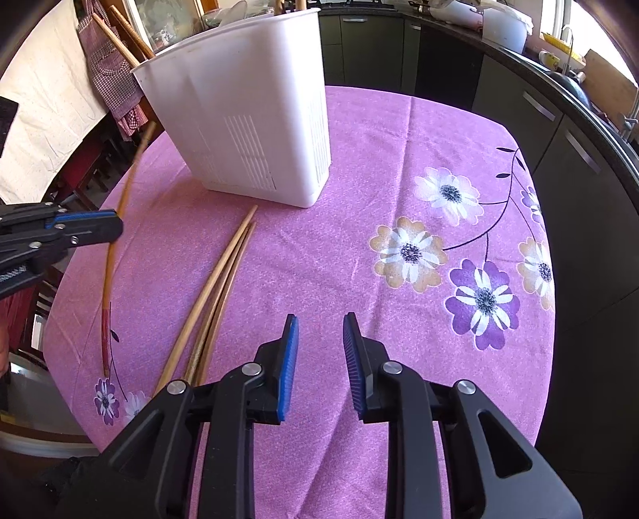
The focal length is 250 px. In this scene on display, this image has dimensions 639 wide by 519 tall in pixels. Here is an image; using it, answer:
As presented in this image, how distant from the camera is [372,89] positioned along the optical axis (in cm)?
138.4

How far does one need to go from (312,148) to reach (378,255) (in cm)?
9.3

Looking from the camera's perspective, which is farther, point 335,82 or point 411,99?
point 335,82

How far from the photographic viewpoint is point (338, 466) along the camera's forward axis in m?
0.12

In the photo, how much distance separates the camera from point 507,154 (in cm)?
23.0

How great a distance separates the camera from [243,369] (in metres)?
0.08

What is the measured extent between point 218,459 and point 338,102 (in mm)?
386

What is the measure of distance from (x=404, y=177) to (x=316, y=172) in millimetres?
94

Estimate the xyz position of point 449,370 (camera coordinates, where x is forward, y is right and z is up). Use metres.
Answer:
(0.138, 0.090, -0.073)

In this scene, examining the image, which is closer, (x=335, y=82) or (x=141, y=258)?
(x=141, y=258)

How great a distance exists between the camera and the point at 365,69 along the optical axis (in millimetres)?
1236

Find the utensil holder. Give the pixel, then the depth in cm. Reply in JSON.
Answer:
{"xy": [248, 120], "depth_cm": 13.4}

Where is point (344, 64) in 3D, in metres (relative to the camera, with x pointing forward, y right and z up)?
(1.213, 0.174, 1.296)

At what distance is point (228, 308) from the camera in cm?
17.7

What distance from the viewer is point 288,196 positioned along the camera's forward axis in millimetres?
200

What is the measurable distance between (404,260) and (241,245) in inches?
5.22

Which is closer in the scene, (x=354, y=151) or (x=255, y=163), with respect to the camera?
(x=255, y=163)

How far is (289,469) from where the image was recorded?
11.9 cm
